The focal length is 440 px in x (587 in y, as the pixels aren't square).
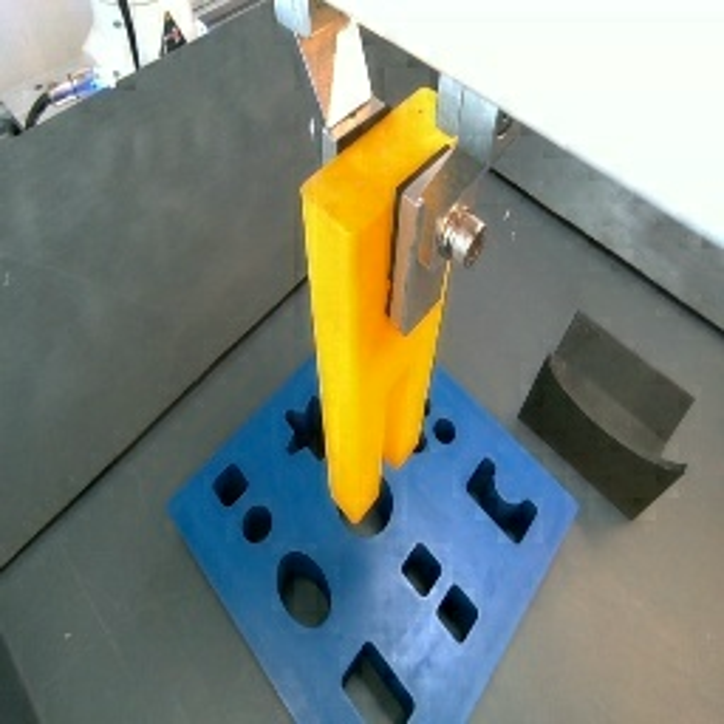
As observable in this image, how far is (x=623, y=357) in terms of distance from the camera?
43.2 cm

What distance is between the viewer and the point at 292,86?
48.3 centimetres

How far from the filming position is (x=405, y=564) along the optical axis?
13.11 inches

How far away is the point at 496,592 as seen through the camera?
31.5 cm

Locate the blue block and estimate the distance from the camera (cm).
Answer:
[270,555], 32.1 cm

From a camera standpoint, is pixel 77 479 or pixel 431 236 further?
pixel 77 479

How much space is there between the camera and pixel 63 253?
374 mm

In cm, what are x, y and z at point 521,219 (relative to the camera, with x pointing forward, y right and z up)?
(56.8, 21.7, 14.1)

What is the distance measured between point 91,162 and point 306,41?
1.146 feet

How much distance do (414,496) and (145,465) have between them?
0.244 m

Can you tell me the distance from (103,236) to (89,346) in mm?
74

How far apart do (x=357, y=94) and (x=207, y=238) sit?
341mm

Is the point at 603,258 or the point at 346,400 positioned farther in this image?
the point at 603,258

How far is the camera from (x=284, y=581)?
34.1 cm

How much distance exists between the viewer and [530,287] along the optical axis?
516 mm

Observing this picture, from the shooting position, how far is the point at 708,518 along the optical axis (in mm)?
394

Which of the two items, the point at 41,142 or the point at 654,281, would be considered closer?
the point at 41,142

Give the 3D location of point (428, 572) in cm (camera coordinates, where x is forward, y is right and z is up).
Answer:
(34.6, 5.9, -12.2)
